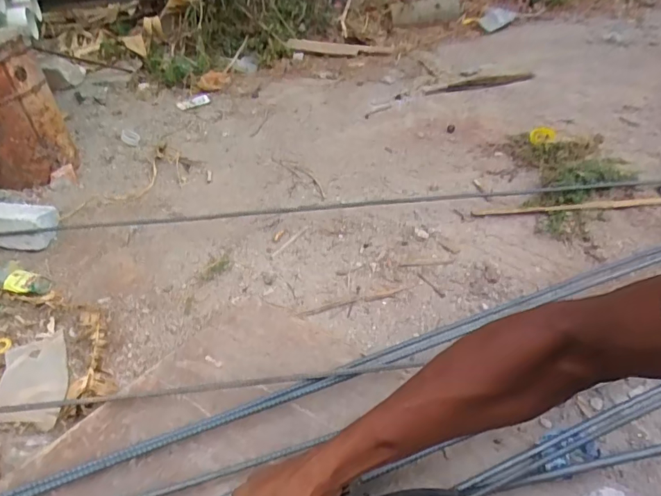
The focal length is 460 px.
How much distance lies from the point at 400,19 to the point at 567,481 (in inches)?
74.86

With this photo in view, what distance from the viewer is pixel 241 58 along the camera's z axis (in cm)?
194.3

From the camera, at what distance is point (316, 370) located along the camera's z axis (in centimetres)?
69.7

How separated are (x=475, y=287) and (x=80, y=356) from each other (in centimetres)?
68.5

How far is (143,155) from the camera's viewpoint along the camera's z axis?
4.491ft

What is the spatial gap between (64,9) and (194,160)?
1740 mm

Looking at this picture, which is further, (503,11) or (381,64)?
(503,11)

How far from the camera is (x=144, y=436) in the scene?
0.587m

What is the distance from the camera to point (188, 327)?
0.789m

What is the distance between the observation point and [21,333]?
2.544 feet

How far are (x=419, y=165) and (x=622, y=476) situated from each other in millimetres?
766

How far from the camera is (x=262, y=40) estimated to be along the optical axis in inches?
77.98

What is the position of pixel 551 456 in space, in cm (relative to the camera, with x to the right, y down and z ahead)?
(25.3, 24.0, 55.4)

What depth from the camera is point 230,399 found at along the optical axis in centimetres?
63.6

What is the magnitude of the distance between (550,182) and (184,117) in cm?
117.4

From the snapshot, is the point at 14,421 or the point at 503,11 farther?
the point at 503,11

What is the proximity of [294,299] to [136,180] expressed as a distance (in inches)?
26.45

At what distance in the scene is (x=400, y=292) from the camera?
32.58 inches

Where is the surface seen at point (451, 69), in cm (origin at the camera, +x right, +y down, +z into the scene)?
(42.4, -63.1, 167.2)

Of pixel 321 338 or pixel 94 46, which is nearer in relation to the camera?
pixel 321 338

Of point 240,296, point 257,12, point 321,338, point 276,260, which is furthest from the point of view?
point 257,12

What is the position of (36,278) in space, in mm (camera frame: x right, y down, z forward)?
(-584, 62, 867)

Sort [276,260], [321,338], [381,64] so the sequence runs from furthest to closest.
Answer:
[381,64] > [276,260] > [321,338]
